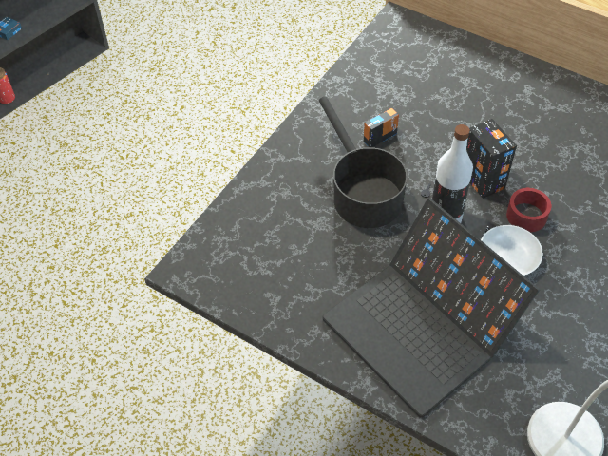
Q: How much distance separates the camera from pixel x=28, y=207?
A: Roughly 10.6 feet.
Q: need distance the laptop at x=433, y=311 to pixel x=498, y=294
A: Roughly 0.5 feet.
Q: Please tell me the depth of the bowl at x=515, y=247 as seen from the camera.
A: Roughly 6.4 feet.
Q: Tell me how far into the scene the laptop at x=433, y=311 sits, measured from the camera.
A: Roughly 6.1 feet.
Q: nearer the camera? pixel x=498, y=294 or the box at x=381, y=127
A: Pixel x=498, y=294.
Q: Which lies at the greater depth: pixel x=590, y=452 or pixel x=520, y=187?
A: Pixel x=520, y=187.
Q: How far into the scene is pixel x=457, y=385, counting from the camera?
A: Roughly 5.8 feet.
